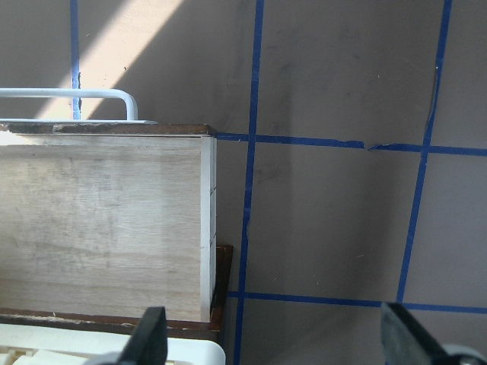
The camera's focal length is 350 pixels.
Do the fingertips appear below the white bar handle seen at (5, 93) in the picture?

Yes

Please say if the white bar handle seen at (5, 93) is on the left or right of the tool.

Left

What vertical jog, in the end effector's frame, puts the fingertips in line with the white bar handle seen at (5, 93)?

0.13 meters up

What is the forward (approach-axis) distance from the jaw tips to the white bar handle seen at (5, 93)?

About 0.19 meters

